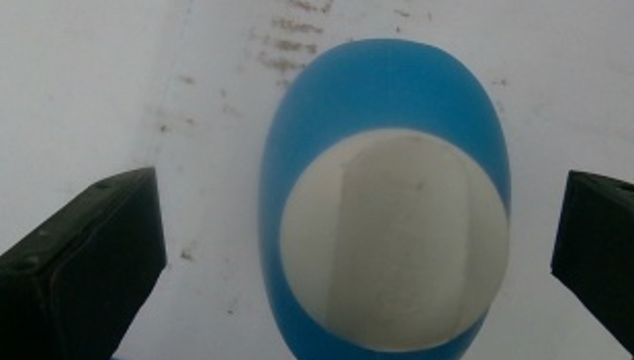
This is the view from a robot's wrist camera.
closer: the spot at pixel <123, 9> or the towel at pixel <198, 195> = No towel in view.
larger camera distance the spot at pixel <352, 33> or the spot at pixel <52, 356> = spot at pixel <352, 33>
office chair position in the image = No office chair in this image.
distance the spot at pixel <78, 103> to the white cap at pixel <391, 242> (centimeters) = 26.0
